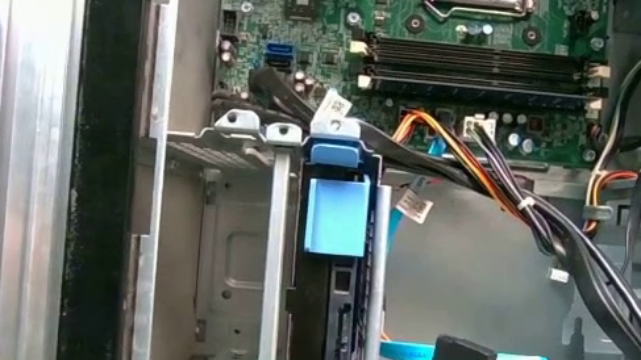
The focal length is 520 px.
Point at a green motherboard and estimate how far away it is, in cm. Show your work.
Position in the image: (286, 0)
Opposite edges: (223, 6), (607, 32)
Span in pixels = √((607 - 223)² + (32 - 6)²) = 385 px
Actual span ≈ 24.5 cm
Depth = focal length × actual span / span in pixels = 520 × 24.5 / 385 = 33.1 cm
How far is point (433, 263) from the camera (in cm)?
34.6
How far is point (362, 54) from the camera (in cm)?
30.8
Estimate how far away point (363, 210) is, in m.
0.183
